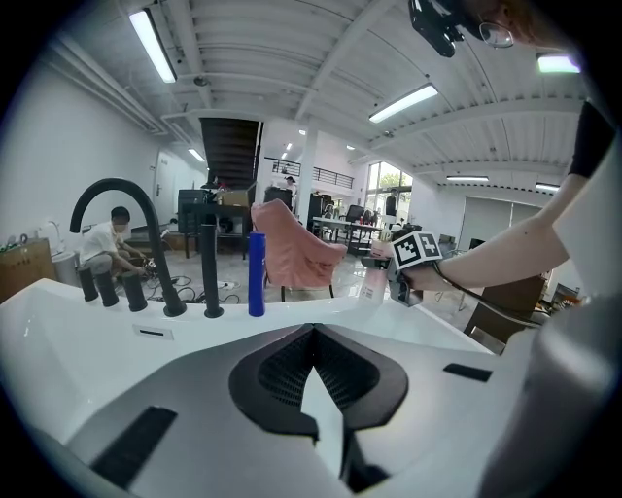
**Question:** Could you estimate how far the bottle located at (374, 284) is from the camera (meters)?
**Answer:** Roughly 0.42 metres from the viewpoint.

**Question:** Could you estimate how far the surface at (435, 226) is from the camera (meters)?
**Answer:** About 4.53 metres.

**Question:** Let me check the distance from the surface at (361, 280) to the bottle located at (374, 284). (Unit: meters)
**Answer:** Just about 1.83 metres.

